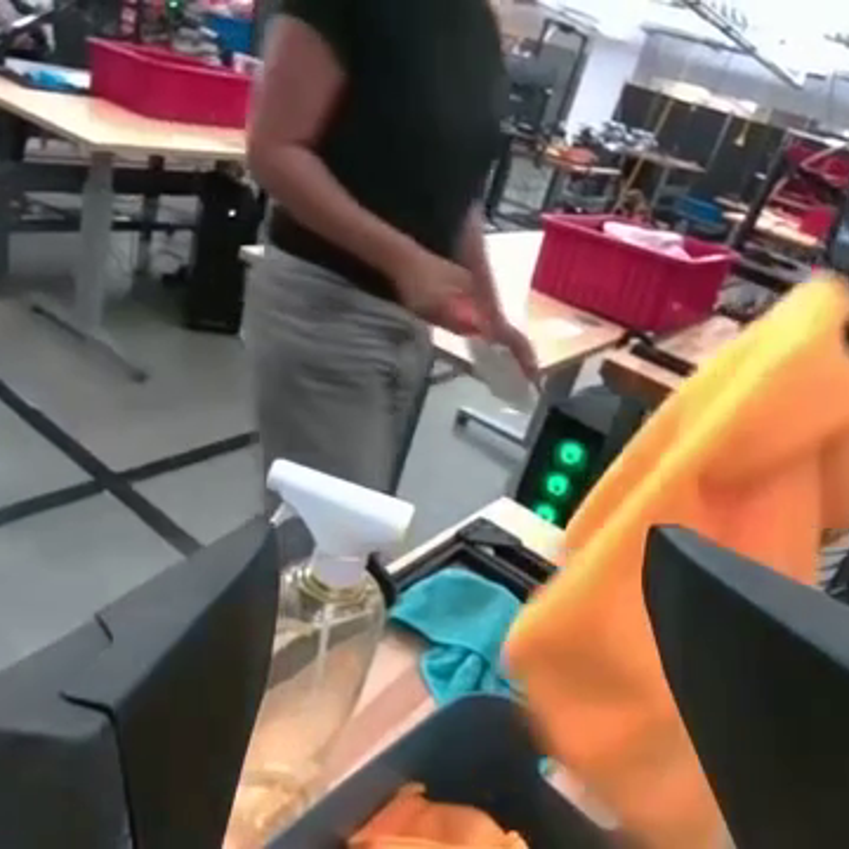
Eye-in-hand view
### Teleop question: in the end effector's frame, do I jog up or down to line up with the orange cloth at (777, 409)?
Down.

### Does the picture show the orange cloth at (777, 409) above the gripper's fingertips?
Yes.

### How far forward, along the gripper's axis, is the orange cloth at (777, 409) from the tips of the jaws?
~6.5 in.

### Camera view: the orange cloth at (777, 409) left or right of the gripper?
Right.

